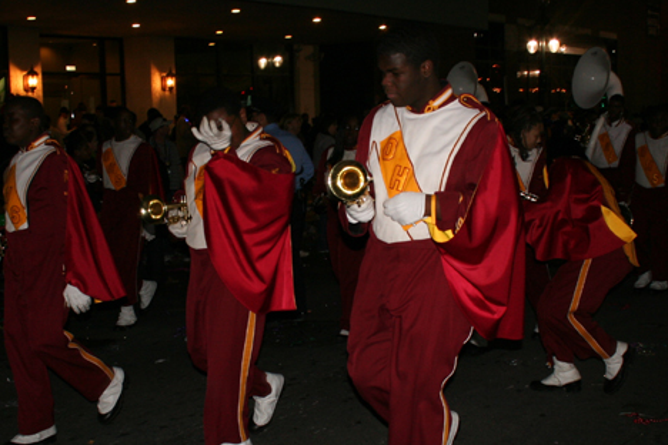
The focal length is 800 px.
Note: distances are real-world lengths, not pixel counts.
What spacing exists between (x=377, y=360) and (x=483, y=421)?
5.59 ft

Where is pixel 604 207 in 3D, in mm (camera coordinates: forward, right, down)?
(5411, 1817, -100)

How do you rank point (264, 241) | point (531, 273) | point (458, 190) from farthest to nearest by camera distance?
point (531, 273), point (264, 241), point (458, 190)

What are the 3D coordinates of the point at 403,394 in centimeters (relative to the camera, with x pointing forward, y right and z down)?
(360, 31, 77)

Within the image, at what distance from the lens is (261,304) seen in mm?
4413

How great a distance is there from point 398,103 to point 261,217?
114cm

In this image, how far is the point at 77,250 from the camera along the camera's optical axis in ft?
15.9

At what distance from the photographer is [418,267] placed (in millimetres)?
3636

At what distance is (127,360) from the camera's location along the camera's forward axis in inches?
266

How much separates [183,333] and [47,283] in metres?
2.88

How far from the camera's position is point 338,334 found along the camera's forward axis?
7386 mm

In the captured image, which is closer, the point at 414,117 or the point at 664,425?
the point at 414,117

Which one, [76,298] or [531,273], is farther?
[531,273]

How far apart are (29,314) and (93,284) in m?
0.40

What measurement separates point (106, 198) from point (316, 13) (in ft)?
37.1

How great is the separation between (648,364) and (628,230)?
1.38m

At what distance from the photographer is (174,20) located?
18218 millimetres

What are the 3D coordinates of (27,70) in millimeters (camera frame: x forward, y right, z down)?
(18024, -6858, -3401)

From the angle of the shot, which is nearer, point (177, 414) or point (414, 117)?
point (414, 117)

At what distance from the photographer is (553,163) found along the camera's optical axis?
5504mm

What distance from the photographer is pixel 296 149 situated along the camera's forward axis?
28.1 ft

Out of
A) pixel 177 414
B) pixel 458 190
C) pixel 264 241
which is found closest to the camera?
pixel 458 190

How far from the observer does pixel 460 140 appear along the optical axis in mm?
3574
